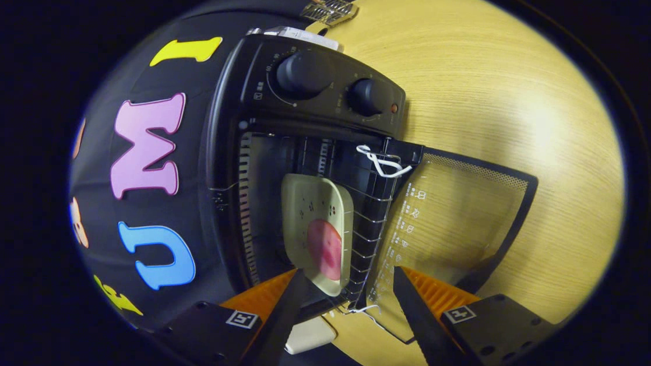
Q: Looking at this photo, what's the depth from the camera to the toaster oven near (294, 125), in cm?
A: about 12.4 cm
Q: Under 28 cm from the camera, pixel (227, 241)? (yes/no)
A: yes
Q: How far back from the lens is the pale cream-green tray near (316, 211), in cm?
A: about 21.5 cm
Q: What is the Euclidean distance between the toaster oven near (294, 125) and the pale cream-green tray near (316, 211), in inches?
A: about 4.9 in
